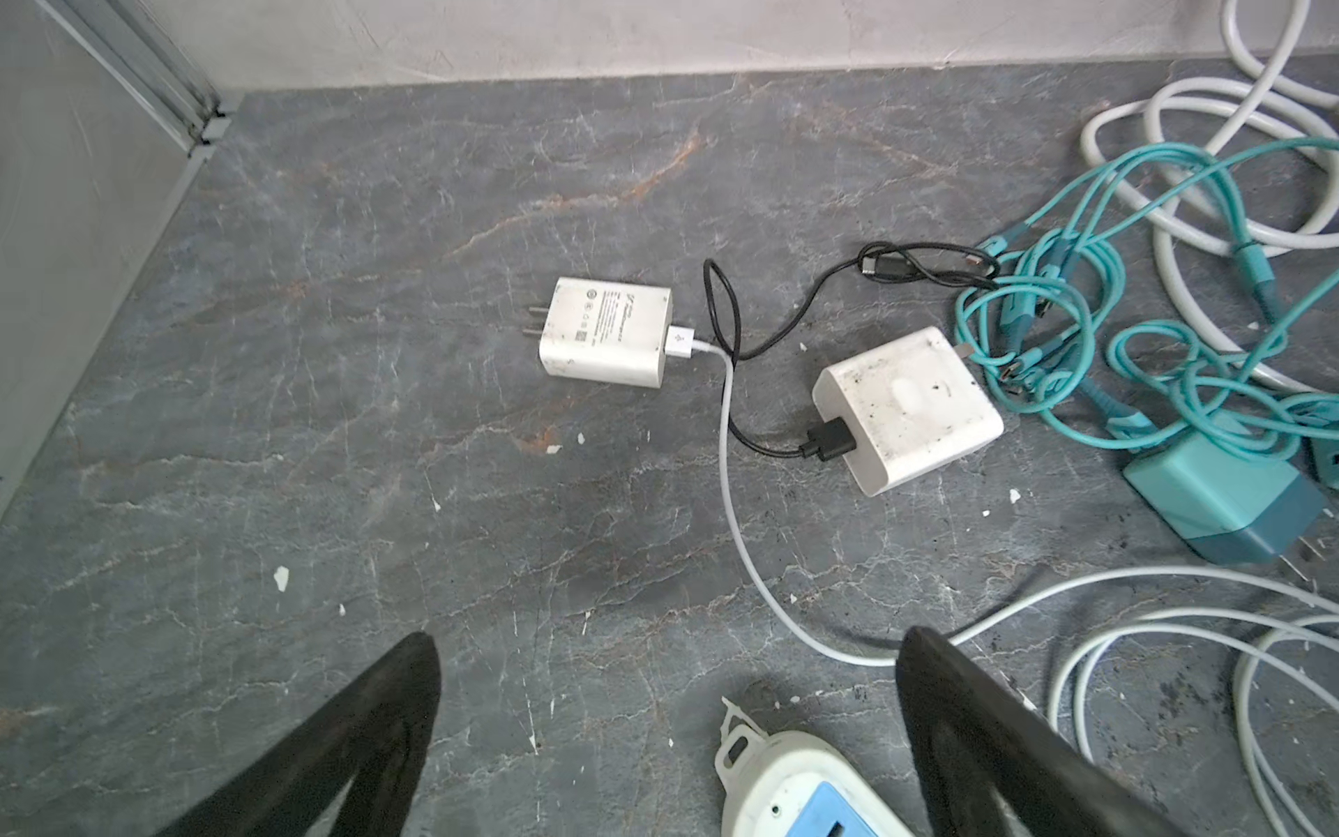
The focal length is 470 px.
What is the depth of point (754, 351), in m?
0.25
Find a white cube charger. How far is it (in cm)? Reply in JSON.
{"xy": [913, 405], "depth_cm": 19.9}
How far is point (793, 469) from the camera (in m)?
0.22
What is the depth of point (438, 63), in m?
0.37
